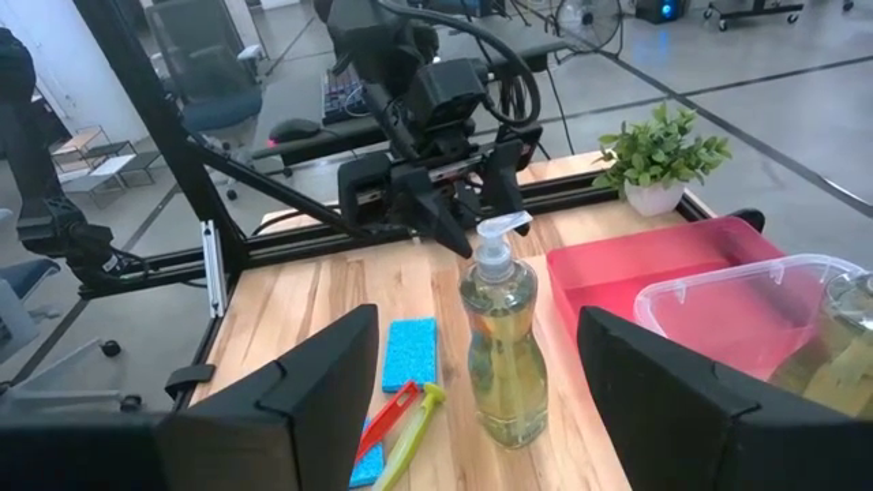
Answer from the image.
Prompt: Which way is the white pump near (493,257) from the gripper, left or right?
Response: right

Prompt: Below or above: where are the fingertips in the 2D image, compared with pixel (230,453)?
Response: above

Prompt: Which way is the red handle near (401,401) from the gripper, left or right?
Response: left

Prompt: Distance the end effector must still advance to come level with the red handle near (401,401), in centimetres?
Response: 29.0 cm

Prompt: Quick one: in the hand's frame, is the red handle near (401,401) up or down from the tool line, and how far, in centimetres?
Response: down 26.3 cm

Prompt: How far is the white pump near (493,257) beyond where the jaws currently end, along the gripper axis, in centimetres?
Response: 20.0 cm

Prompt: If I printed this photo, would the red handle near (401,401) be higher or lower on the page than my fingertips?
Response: lower

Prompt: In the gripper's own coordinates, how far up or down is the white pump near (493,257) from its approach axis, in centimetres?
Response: down 6.1 cm

